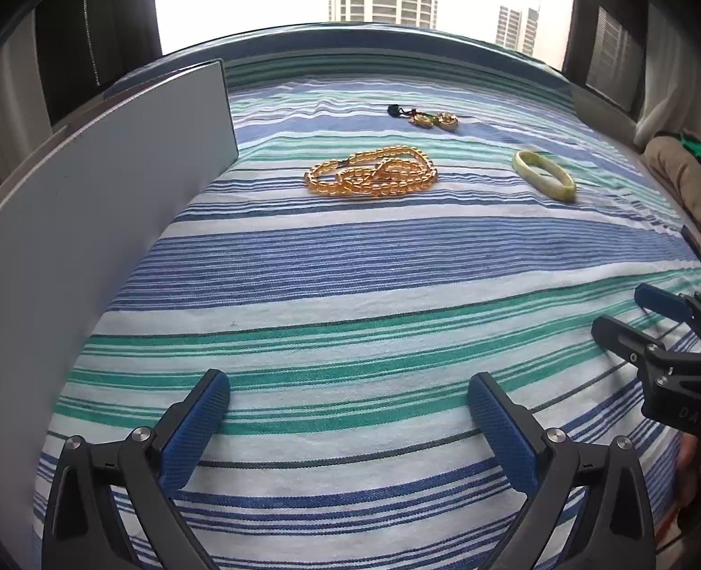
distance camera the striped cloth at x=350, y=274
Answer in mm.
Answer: Around 147 mm.
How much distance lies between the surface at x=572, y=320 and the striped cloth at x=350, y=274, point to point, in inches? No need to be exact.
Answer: Best guess: 5 in.
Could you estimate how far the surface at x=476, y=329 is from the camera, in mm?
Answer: It's about 128 mm away.
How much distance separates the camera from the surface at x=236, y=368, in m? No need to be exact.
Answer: The depth is 0.11 m.
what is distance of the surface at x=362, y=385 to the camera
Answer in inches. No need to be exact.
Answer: It's about 4 in away.
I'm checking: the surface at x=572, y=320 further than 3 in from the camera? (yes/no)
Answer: Yes
